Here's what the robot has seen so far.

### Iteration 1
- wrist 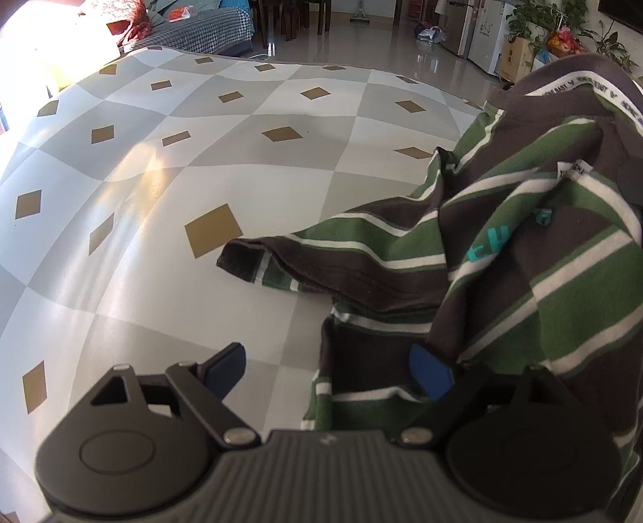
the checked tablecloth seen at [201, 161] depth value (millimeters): 304
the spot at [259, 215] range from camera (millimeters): 243

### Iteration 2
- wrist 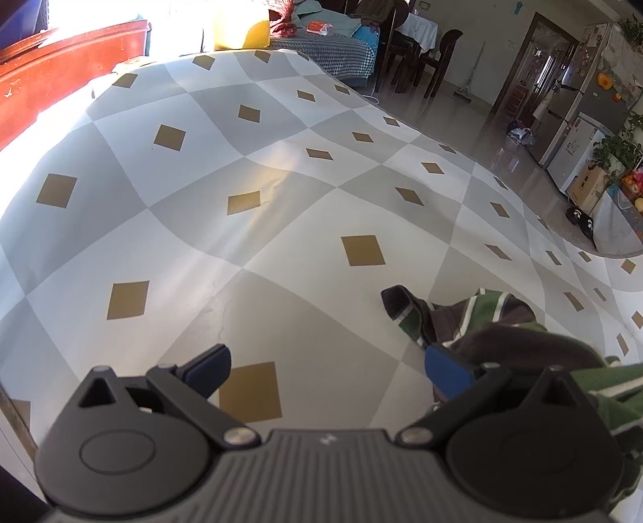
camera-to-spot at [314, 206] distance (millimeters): 357
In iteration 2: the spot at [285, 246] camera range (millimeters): 304
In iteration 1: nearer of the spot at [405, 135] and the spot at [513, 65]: spot at [405, 135]
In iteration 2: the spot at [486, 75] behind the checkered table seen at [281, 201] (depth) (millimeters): 2895
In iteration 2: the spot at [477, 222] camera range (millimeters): 481
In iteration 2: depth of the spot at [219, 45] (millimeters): 538
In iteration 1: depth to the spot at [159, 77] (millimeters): 480
